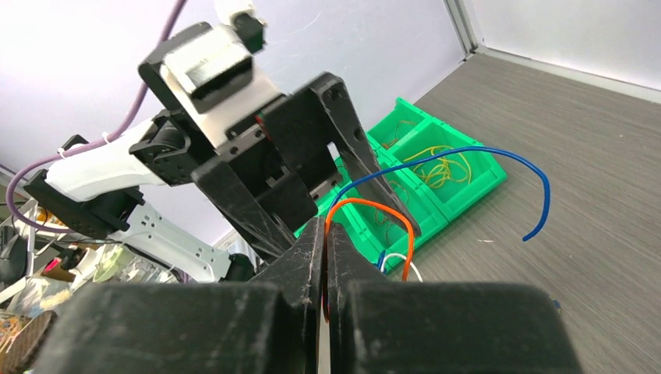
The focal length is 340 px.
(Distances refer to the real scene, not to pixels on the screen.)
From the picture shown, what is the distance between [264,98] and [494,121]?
0.581m

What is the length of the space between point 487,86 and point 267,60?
49.9 cm

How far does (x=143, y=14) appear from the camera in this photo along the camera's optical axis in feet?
2.152

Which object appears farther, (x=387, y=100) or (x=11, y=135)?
(x=387, y=100)

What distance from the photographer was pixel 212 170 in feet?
0.653

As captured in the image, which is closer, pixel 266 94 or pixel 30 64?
pixel 266 94

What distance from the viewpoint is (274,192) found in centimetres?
24.7

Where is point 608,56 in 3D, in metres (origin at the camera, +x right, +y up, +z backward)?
(0.468, 0.223, -0.566)

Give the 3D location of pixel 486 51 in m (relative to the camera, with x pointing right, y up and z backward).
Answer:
(0.388, 0.345, -0.842)

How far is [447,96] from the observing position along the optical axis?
805 mm

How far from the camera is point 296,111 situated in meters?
0.227

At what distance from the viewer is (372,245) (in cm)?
56.7

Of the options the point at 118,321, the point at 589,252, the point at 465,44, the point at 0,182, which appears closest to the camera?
the point at 118,321

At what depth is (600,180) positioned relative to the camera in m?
0.486

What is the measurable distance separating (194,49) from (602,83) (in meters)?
0.688

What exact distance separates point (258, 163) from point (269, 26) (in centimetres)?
60.8

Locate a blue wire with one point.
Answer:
[468, 148]

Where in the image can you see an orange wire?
[376,205]

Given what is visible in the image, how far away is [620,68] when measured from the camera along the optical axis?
0.564 m
